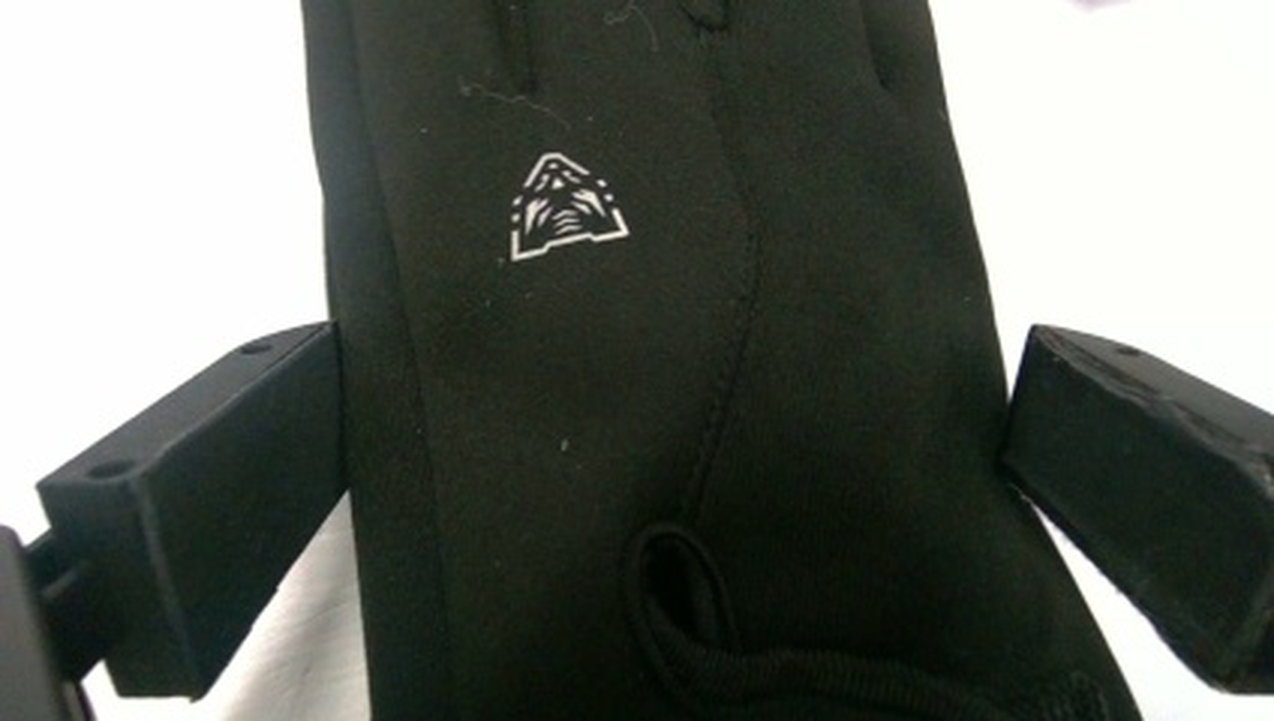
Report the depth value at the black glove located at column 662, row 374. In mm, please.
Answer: 91
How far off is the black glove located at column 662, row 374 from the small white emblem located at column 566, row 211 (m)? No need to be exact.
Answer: 0.03
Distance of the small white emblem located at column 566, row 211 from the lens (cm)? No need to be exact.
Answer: 10
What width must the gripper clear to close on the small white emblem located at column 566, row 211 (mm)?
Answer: 15
